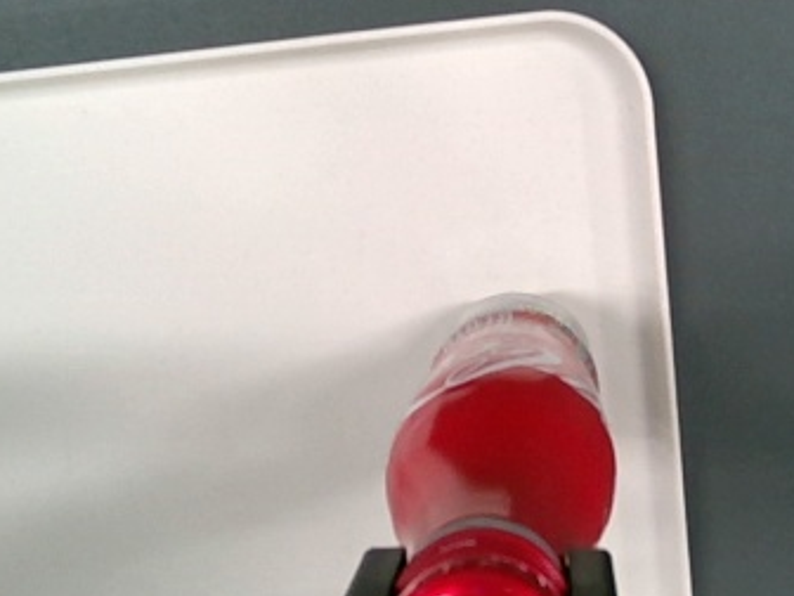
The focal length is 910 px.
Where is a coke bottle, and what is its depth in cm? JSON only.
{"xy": [504, 462], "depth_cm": 17.6}
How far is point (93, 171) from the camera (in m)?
0.322
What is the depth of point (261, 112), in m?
0.319
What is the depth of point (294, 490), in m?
0.348
